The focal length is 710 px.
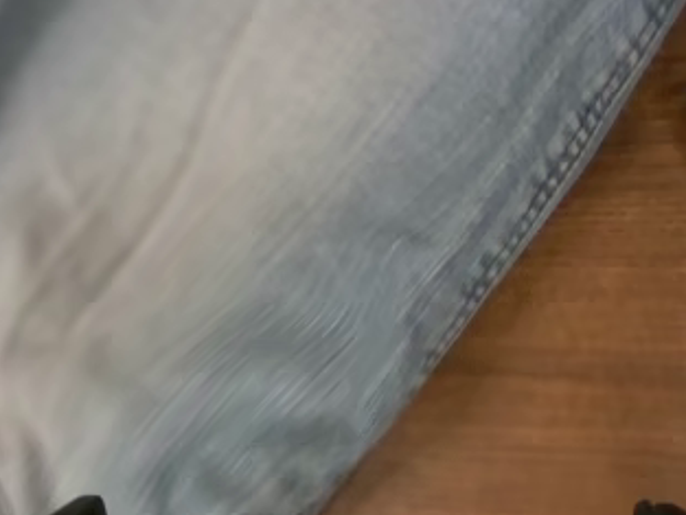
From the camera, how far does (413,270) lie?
0.650ft

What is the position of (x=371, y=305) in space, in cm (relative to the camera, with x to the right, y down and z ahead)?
(0.8, 1.4, 20.1)

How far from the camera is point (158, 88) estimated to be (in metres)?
0.227

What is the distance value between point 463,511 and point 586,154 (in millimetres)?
102

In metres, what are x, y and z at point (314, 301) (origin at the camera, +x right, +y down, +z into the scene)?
(-0.008, 0.013, 0.207)

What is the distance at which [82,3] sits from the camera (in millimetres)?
238

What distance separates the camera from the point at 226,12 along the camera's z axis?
0.726 ft

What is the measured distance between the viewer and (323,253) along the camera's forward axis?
0.678 ft

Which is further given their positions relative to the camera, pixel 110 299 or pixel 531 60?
pixel 110 299

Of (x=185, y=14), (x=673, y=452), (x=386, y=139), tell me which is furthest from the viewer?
(x=185, y=14)

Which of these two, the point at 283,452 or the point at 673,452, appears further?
the point at 283,452

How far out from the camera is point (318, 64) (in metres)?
0.211

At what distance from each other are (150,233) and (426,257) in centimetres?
8.8

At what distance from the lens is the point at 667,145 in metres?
0.179

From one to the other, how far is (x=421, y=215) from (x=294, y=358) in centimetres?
5.5

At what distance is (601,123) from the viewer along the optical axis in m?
0.184

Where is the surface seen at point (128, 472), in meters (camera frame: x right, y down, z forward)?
(-0.066, 0.067, 0.223)

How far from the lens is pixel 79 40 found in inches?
9.36

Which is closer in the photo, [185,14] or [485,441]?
[485,441]

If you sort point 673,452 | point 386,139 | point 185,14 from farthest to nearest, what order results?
point 185,14
point 386,139
point 673,452

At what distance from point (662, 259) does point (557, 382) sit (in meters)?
0.042

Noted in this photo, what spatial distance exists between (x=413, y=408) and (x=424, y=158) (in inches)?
2.74

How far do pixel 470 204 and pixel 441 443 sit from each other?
66mm
